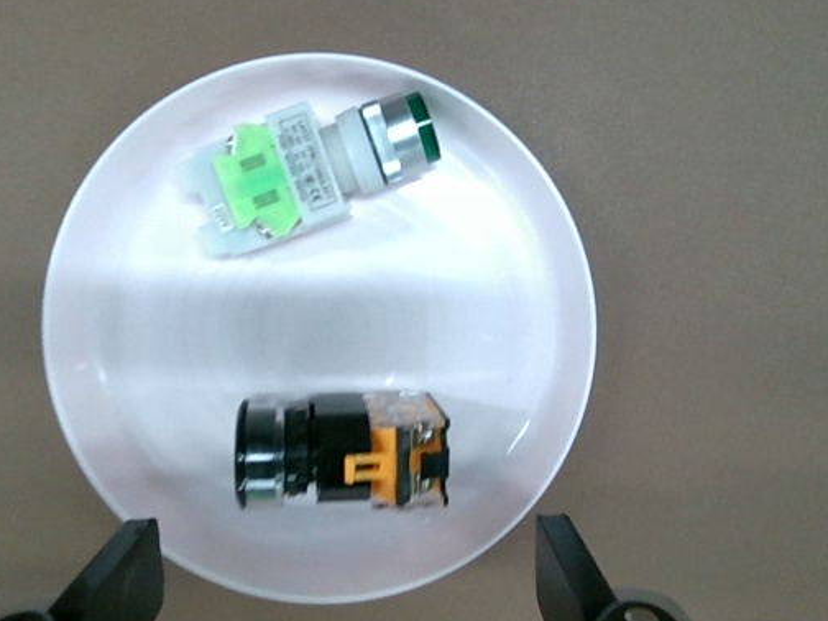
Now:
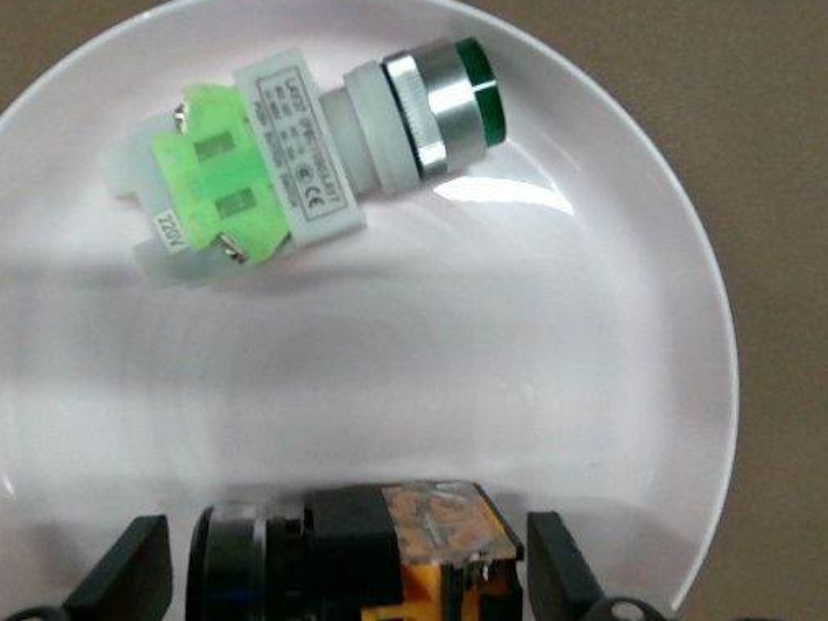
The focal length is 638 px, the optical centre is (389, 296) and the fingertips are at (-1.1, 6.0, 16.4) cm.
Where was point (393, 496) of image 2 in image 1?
[369, 398]
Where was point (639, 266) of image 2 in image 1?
[536, 245]
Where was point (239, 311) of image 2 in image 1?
[266, 272]
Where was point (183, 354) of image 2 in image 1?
[226, 302]
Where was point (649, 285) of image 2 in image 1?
[542, 257]
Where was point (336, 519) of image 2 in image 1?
[330, 405]
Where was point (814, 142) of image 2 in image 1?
[659, 157]
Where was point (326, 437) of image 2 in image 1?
[324, 360]
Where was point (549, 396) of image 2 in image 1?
[477, 334]
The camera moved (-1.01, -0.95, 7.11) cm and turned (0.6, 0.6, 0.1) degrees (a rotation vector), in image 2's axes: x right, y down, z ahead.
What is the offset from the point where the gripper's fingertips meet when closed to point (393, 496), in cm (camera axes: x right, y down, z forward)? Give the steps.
In image 1: (369, 398)
Lens distortion: small
With the camera's turn undone = (369, 398) rotated by (-0.6, -0.6, -0.1) degrees = (362, 405)
Shift in y = 405 − 496 = -91 px
Pixels from centre = 405 − 296 = 109 px
Depth = (focal length × move down − pixels from centre × move ahead) / shift = (638 × (-0.95) − 109 × 7.11) / (-91) = (-606.1 − 774.99) / (-91) = -1381.09 / (-91) = 15.2 cm
Right of the camera = (x − centre x) × depth / focal length = (393 − 389) × 15.2 / 638 = 0.1 cm
Down from the camera = (y − centre y) × depth / focal length = (496 − 296) × 15.2 / 638 = 4.8 cm
From the fingertips = (right, down, depth) − fingertips = (0.1, 4.8, 15.2) − (-1.1, 6.0, 16.4) = (1.2, -1.2, -1.2) cm
Between the fingers? maybe
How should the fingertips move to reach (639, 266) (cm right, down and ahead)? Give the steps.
In image 1: (536, 245)
Lens distortion: small
With the camera's turn undone = (536, 245) rotated by (-0.6, -0.6, -0.1) degrees = (529, 252)
Shift in x = 529 − 639 = -110 px
Pixels from centre = 529 − 389 = 140 px
Depth = (focal length × move right − pixels from centre × move ahead) / shift = (638 × (-1.01) − 140 × 7.11) / (-110) = (-644.38 − 995.4) / (-110) = -1639.78 / (-110) = 14.9 cm
Right of the camera = (x − centre x) × depth / focal length = (639 − 389) × 14.9 / 638 = 5.8 cm
Down from the camera = (y − centre y) × depth / focal length = (266 − 296) × 14.9 / 638 = -0.7 cm
From the fingertips = (right, down, depth) − fingertips = (5.8, -0.7, 14.9) − (-1.1, 6.0, 16.4) = (6.9, -6.7, -1.5) cm
Between the fingers? no
